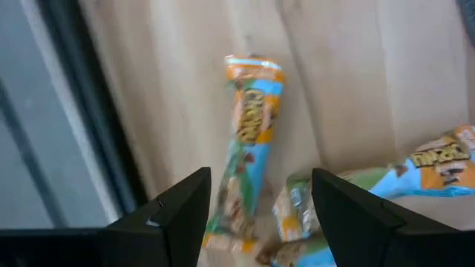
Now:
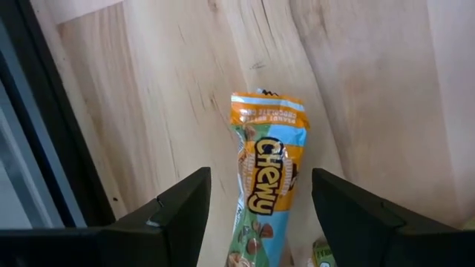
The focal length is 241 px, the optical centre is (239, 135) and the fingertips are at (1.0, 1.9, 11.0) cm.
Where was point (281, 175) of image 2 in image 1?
[262, 116]
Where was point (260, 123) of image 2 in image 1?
[247, 78]
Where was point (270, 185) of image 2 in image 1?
[254, 122]
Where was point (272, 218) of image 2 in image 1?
[255, 148]
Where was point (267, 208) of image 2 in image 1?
[251, 140]
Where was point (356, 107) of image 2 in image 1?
[321, 70]
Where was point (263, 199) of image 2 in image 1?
[248, 133]
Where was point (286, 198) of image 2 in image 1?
[265, 134]
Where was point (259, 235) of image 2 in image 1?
[244, 160]
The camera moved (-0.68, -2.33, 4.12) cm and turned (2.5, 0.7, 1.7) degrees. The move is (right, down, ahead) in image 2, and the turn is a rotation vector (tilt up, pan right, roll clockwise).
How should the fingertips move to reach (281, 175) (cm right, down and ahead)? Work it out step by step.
Match in image 1: (262, 116)
Lens distortion: small
Corrected for the turn = (262, 116) rotated by (-2.5, -0.7, -1.7) degrees = (259, 126)
Parallax in y = 126 - 175 = -49 px
Pixels from centre = 126 - 135 = -9 px
Depth = (focal length * move down - pixels from centre * move ahead) / parallax = (241 * (-2.33) - (-9) * 4.12) / (-49) = (-561.53 - (-37.08)) / (-49) = -524.45 / (-49) = 10.7 cm
Right of the camera = (x - centre x) * depth / focal length = (281 - 239) * 10.7 / 241 = 1.9 cm
Down from the camera = (y - centre y) * depth / focal length = (175 - 135) * 10.7 / 241 = 1.8 cm
From the fingertips = (right, down, depth) - fingertips = (1.9, 1.8, 10.7) - (1.0, 1.9, 11.0) = (0.9, -0.1, -0.3) cm
Would the fingertips close on that exact spot? yes
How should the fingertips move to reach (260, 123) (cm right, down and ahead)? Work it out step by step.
Match in image 1: (247, 78)
Lens distortion: small
Corrected for the turn = (247, 78) rotated by (-2.5, -0.7, -1.7) degrees = (242, 89)
Parallax in y = 89 - 123 = -34 px
Pixels from centre = 89 - 135 = -46 px
Depth = (focal length * move down - pixels from centre * move ahead) / parallax = (241 * (-2.33) - (-46) * 4.12) / (-34) = (-561.53 - (-189.52)) / (-34) = -372.01 / (-34) = 10.9 cm
Right of the camera = (x - centre x) * depth / focal length = (260 - 239) * 10.9 / 241 = 0.9 cm
Down from the camera = (y - centre y) * depth / focal length = (123 - 135) * 10.9 / 241 = -0.5 cm
From the fingertips = (right, down, depth) - fingertips = (0.9, -0.5, 10.9) - (1.0, 1.9, 11.0) = (-0.1, -2.4, -0.1) cm
Would the fingertips close on that exact spot? no
